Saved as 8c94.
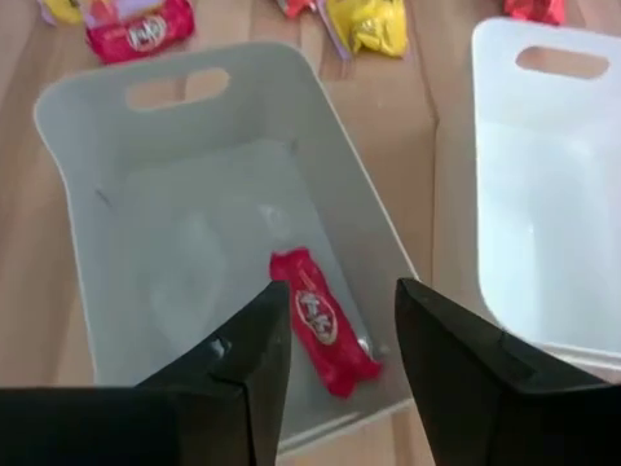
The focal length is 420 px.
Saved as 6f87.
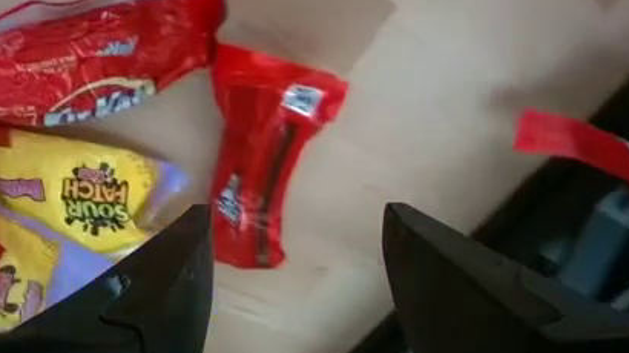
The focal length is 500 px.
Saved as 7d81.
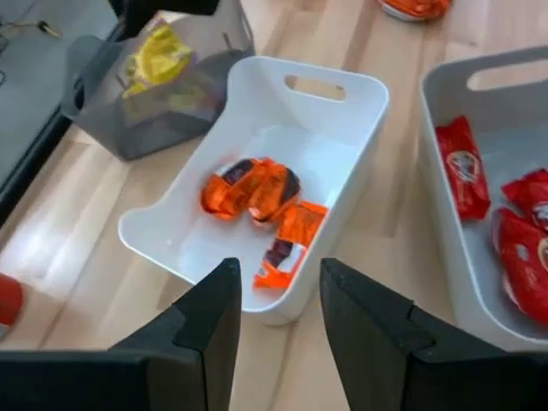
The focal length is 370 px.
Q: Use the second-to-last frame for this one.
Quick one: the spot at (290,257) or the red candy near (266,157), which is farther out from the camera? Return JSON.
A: {"result": "spot at (290,257)"}
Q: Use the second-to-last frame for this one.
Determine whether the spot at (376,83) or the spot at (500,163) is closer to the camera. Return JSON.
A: {"result": "spot at (376,83)"}
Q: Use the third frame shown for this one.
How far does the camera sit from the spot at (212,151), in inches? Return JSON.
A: {"result_in": 12.9}
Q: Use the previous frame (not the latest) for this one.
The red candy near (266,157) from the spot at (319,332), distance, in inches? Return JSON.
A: {"result_in": 4.5}
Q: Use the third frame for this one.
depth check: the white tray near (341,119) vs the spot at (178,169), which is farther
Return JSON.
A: {"result": "spot at (178,169)"}
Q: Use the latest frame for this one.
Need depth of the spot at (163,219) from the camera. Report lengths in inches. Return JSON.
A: {"result_in": 11.9}
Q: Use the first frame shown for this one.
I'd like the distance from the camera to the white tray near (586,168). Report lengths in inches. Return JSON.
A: {"result_in": 11.9}
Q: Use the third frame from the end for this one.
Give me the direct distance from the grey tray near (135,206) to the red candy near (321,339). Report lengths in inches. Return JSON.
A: {"result_in": 5.6}
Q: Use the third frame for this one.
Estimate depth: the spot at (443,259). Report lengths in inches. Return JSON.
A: {"result_in": 11.0}
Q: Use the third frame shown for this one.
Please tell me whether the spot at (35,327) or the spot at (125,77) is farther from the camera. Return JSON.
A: {"result": "spot at (125,77)"}
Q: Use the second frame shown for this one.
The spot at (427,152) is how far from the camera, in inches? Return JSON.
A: {"result_in": 6.9}
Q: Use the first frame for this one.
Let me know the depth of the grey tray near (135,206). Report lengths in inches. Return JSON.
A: {"result_in": 10.3}
